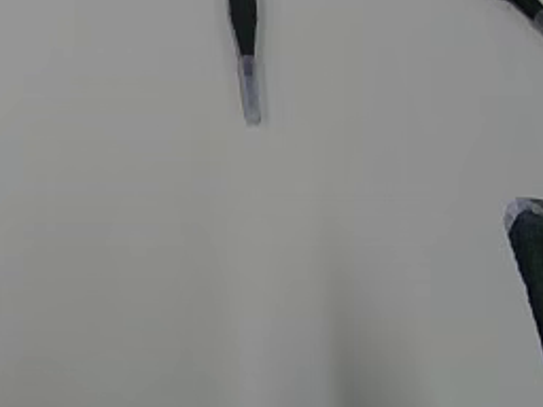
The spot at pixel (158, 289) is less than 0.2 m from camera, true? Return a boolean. true
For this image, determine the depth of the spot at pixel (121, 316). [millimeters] 166 mm
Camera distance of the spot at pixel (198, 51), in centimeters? 21.9 cm
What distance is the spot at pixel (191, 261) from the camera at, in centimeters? 17.5 cm
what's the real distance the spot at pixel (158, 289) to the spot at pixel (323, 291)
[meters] 0.033 m
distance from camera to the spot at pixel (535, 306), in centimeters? 10.2 cm
